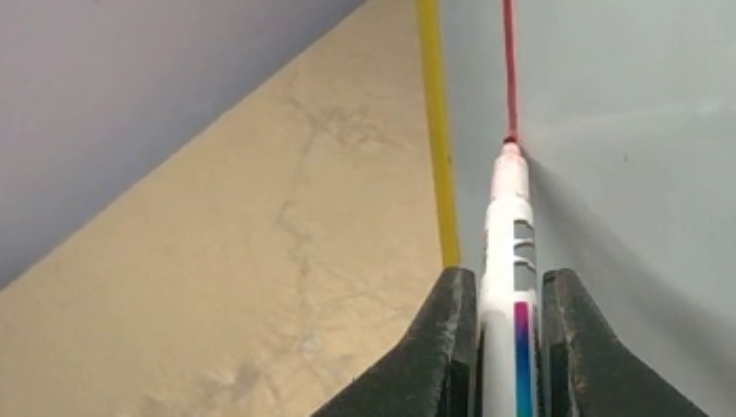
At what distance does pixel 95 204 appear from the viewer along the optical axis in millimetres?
607

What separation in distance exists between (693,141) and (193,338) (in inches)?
13.80

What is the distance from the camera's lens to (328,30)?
62.7 centimetres

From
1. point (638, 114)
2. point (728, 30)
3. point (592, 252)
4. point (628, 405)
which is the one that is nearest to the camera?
point (628, 405)

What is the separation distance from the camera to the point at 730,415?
0.198 meters

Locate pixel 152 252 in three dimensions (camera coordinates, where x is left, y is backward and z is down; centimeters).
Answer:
(11.8, -53.7, 2.4)

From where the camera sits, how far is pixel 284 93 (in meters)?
0.578

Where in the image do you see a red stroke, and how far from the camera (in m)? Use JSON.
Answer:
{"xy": [508, 34], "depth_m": 0.202}

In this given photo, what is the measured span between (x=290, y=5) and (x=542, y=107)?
0.423 m

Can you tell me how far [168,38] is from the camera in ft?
1.895

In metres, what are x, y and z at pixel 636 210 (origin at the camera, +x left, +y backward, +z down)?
(-0.060, -0.196, 0.000)

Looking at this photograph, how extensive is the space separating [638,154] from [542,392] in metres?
0.085

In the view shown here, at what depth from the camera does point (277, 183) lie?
0.528 metres

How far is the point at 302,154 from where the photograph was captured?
535 millimetres

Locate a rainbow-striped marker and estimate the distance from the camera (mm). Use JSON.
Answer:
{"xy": [521, 380], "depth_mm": 119}

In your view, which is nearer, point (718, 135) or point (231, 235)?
point (718, 135)

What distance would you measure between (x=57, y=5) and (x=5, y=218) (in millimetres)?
135

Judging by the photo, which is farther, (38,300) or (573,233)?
(38,300)

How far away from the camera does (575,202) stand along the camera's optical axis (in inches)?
8.27
